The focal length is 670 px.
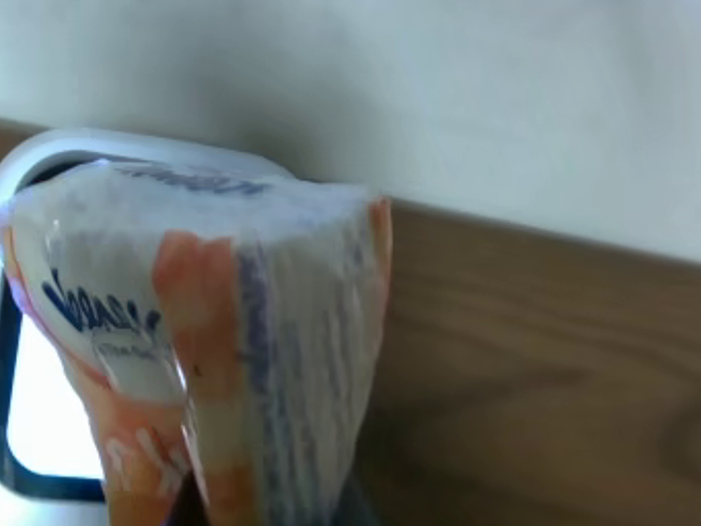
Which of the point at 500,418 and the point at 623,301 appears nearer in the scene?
the point at 500,418

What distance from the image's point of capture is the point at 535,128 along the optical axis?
0.279 metres

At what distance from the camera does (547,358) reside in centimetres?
30.7

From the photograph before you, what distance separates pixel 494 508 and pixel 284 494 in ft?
0.715

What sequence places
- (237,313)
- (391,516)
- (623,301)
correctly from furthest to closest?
(623,301) → (391,516) → (237,313)

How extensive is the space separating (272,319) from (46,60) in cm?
23.1

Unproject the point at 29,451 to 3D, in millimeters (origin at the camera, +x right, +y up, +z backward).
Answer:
(-78, -46, -153)

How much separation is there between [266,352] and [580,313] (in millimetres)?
285

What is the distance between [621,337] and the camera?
0.327 m

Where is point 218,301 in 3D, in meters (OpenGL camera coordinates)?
(-0.012, -0.004, -0.061)

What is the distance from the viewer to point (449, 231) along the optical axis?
1.051ft

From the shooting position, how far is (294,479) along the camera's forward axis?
7.0cm

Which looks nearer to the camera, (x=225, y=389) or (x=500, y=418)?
(x=225, y=389)

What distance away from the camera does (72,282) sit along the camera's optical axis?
0.076m

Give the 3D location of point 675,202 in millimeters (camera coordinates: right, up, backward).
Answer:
(142, 26, -317)

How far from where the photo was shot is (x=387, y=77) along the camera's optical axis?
25.7 centimetres

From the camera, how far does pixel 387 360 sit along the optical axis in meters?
0.279

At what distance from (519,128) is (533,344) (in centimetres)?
9.5

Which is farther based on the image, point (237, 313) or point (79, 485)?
point (79, 485)

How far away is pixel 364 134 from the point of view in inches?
11.02

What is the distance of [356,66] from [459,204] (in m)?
0.092

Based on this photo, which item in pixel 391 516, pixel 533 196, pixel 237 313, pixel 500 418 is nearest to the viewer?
pixel 237 313

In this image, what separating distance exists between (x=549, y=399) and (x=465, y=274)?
2.54 inches
